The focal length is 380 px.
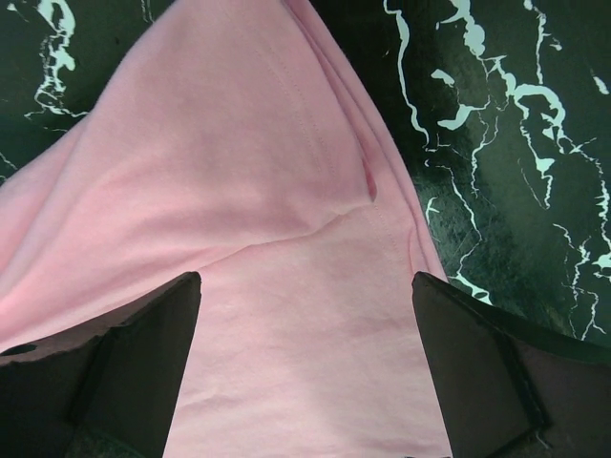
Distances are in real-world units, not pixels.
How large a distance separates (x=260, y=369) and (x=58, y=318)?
0.493 ft

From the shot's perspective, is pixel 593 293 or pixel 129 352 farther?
pixel 593 293

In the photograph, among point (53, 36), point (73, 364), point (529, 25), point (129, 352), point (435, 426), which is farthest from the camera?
point (435, 426)

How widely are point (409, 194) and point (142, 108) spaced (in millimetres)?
142

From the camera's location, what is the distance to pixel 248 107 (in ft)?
0.609

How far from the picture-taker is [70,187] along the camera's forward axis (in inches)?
8.01

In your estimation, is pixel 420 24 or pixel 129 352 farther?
pixel 420 24

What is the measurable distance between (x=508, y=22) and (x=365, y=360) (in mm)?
210

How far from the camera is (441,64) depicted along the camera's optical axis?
6.73 inches

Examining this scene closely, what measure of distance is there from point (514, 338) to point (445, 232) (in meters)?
0.134

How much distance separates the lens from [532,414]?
7.1cm

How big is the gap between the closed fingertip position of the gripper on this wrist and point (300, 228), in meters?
0.054

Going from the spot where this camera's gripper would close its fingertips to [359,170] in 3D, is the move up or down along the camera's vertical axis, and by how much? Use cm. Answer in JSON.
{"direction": "up", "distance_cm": 5.1}

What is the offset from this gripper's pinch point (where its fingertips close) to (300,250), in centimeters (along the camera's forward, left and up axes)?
(7.5, 0.4, 0.9)

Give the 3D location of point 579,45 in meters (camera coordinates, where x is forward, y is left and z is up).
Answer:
(0.161, -0.117, 0.082)

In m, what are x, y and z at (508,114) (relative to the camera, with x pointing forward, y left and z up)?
(0.177, -0.095, 0.057)

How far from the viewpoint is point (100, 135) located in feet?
0.610

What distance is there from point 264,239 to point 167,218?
0.061 metres

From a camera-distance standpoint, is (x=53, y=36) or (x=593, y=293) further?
(x=593, y=293)

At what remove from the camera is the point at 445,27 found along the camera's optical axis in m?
0.164

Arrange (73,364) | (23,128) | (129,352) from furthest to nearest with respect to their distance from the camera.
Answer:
(23,128) > (129,352) > (73,364)

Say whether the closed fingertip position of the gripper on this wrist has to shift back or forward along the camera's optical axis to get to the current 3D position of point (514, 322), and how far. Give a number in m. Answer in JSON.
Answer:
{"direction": "back", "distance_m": 0.056}

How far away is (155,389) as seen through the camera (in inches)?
4.19

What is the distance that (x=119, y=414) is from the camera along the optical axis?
0.087 m

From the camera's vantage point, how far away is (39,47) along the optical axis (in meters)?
0.190

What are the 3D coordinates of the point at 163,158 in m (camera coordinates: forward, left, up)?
(0.201, 0.079, 0.040)

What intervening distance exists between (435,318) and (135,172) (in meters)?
0.172
